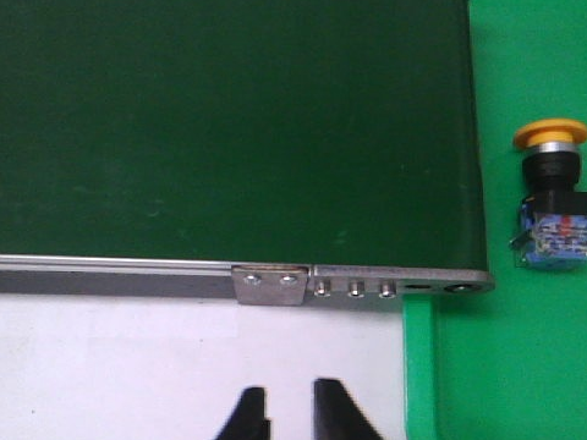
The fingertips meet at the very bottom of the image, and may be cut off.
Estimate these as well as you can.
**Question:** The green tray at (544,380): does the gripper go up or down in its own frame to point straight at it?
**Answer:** It's down.

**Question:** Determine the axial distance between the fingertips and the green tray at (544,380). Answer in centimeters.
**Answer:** It's 17 cm.

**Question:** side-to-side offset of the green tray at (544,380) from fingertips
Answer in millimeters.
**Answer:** About 130 mm to the right, I think.

